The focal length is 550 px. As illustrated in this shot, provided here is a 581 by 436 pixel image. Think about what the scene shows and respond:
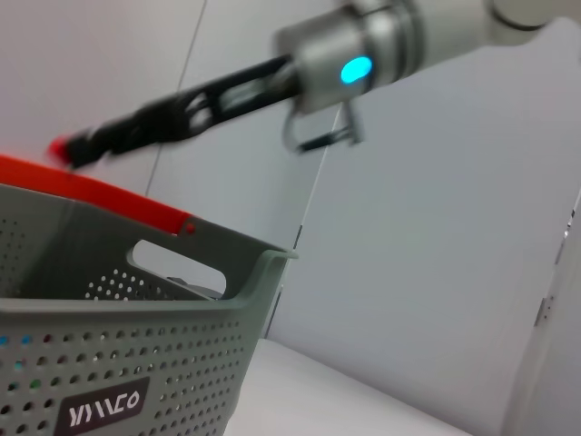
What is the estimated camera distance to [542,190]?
32.70 inches

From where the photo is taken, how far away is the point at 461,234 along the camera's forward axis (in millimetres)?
870

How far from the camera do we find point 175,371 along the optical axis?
0.323 meters

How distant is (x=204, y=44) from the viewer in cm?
66.3

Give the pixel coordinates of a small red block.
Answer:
(63,146)

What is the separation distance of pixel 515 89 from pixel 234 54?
17.50 inches

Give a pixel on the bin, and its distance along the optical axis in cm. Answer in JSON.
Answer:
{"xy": [137, 364], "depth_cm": 29.0}

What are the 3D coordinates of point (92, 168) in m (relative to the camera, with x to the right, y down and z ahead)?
(-0.195, -0.054, 0.564)

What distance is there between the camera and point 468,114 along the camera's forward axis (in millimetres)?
885

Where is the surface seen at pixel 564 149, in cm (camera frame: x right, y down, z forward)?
(41.2, -10.7, 82.5)

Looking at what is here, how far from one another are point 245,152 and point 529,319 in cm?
48.2

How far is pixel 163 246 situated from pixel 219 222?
0.902 ft

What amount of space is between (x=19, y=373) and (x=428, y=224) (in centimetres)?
74.7

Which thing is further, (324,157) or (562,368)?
(324,157)

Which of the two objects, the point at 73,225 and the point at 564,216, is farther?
the point at 564,216

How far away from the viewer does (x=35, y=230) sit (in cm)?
50.4

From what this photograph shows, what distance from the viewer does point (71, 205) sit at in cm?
52.5

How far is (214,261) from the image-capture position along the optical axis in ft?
1.574

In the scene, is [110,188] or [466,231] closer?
[110,188]
